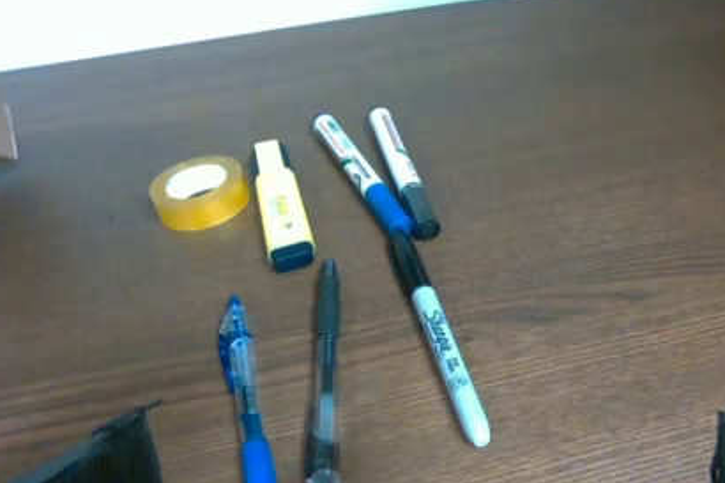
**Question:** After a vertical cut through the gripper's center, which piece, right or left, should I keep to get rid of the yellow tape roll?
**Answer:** right

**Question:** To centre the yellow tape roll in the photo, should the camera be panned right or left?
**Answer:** left

